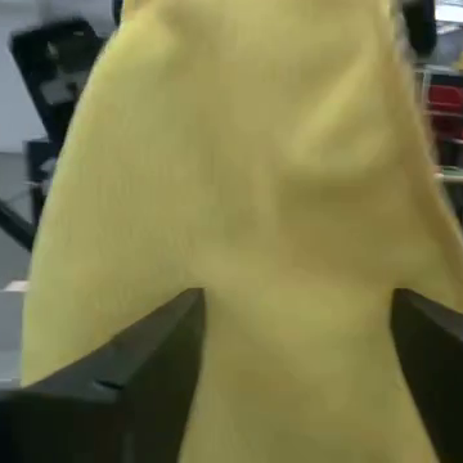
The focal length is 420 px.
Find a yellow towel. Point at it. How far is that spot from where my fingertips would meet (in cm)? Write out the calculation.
Where the fingertips would meet: pixel (302, 304), depth ~ 10.9 cm
Yellow towel: pixel (246, 188), depth ~ 11.2 cm
Ahead = object depth - fingertip depth = 11.2 - 10.9 = 0.3 cm
Right of the fingertips ~ -1.5 cm
Down from the fingertips ~ -3.0 cm
Total distance = sqrt(ahead**2 + right**2 + down**2) = sqrt(0.3**2 + (-1.5)**2 + (-3.0)**2) = 3.4 cm
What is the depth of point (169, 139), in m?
0.110
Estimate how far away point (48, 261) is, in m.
0.107
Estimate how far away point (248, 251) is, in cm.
11.1
